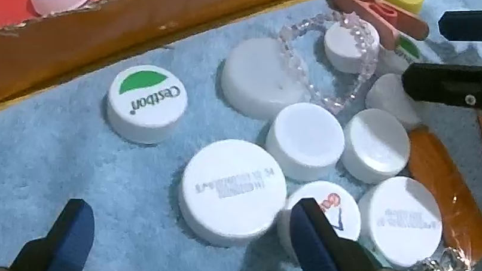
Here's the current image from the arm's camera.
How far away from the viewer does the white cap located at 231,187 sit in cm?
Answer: 12.8
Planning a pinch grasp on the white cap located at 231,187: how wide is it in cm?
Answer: 3.7
